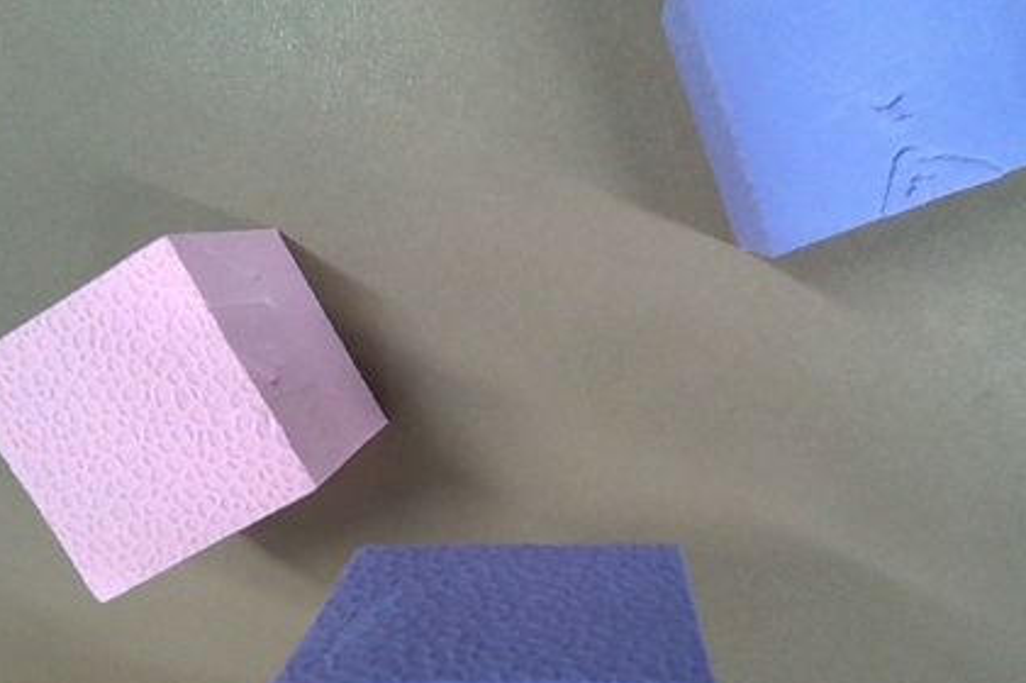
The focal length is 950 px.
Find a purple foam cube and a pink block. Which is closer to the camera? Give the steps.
Purple foam cube: pixel (859, 47), depth ≈ 17.7 cm
Pink block: pixel (186, 396), depth ≈ 19.8 cm
Depths: 17.7 < 19.8
Answer: purple foam cube
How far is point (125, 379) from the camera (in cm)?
19.9
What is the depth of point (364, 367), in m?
0.258
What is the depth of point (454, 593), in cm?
14.7
